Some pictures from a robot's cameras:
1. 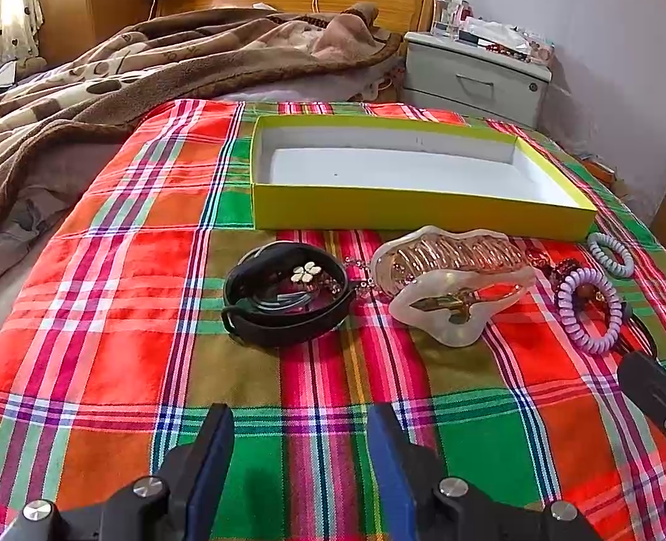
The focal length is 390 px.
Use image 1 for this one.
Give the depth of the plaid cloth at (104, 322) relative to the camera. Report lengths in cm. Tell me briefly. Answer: Depth: 17.5 cm.
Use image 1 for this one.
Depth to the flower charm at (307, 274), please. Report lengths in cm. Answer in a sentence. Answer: It's 19.7 cm away.
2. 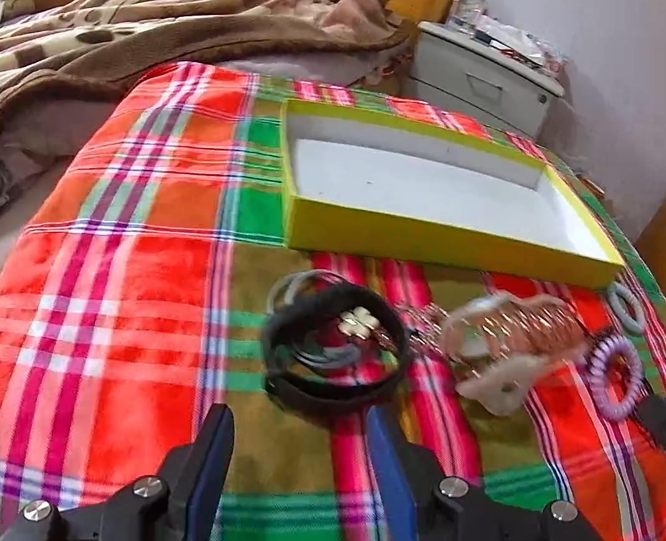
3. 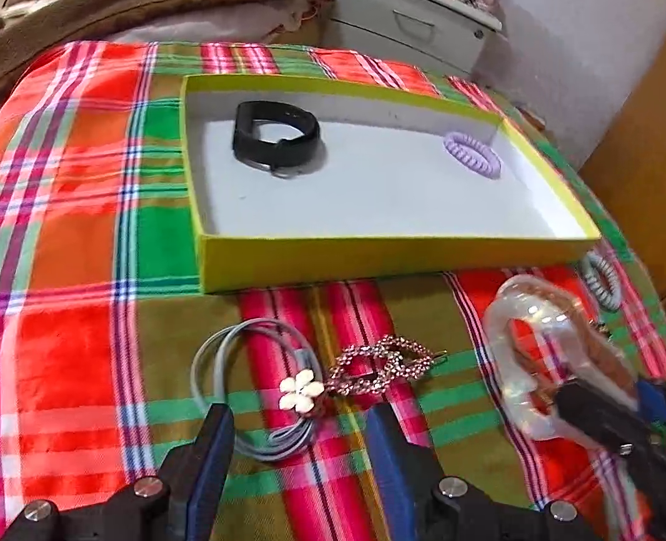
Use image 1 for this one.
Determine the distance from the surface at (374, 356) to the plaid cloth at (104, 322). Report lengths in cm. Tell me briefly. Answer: Estimated: 14.0 cm.
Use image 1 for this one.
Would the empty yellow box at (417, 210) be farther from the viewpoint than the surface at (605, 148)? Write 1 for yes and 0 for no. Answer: 0
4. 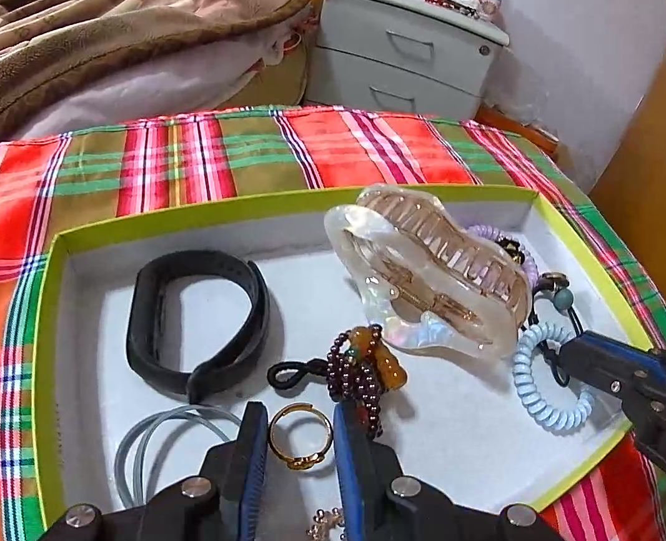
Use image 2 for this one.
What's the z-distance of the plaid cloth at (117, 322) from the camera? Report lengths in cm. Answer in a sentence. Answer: I'd estimate 14.8 cm.
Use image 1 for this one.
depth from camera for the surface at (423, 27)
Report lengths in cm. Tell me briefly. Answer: 114.3 cm from the camera.
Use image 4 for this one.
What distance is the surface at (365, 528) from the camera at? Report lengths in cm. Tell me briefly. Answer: Maybe 6.5 cm.
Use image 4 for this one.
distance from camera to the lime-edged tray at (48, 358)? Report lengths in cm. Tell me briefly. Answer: Around 9.9 cm.
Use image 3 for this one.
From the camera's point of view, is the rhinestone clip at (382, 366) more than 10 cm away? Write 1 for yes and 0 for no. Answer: 1
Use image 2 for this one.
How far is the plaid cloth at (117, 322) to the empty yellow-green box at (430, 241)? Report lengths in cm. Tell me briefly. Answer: About 17.0 cm.
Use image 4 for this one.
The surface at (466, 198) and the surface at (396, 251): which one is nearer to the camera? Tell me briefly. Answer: Going with the surface at (396, 251).
